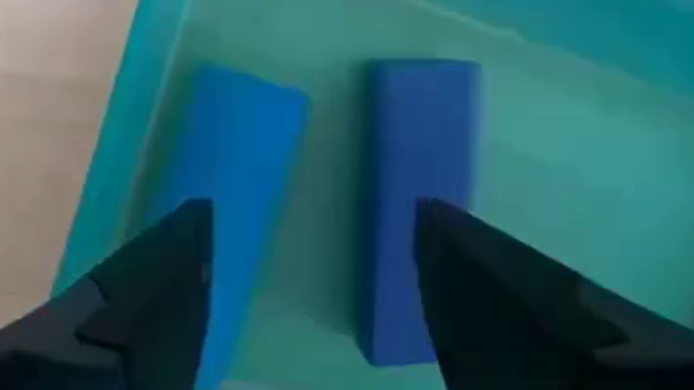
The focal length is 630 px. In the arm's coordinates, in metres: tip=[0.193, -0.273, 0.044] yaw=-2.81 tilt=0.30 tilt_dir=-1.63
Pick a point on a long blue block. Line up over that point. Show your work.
Long blue block: pixel (425, 91)
Going straight down, the gripper lands at: (289, 189)
Offset right in the picture ≈ 0.034 m
Offset up in the picture ≈ 0.020 m
Picture right, in the arm's axes = (cos(yaw), sin(yaw)) = (cos(-2.81), sin(-2.81)) = (-0.946, -0.326)
Picture up, in the arm's axes = (-sin(yaw), cos(yaw)) = (0.326, -0.946)
Move = offset right · picture right + offset up · picture up = 0.034 · (-0.946, -0.326) + 0.020 · (0.326, -0.946) = (-0.026, -0.030) m
New position = tip + move = (0.193, -0.273) + (-0.026, -0.030) = (0.167, -0.303) m
Length of the move = √((-0.026)² + (-0.030)²) = 0.040 m
Lined up before the move (within 0.02 m)? 0.040 ≥ 0.02, so no
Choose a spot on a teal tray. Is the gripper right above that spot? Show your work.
Teal tray: pixel (671, 146)
Going straight down, the gripper lands at: (289, 189)
Offset right in the picture ≈ 0.115 m
Offset up in the picture ≈ 0.004 m
Picture right, in the arm's axes = (cos(yaw), sin(yaw)) = (cos(-2.81), sin(-2.81)) = (-0.946, -0.326)
Picture up, in the arm's axes = (-sin(yaw), cos(yaw)) = (0.326, -0.946)
Move = offset right · picture right + offset up · picture up = 0.115 · (-0.946, -0.326) + 0.004 · (0.326, -0.946) = (-0.107, -0.041) m
New position = tip + move = (0.193, -0.273) + (-0.107, -0.041) = (0.086, -0.314) m
Length of the move = √((-0.107)² + (-0.041)²) = 0.115 m
Lined up (within 0.02 m)? 0.115 ≥ 0.02, so no
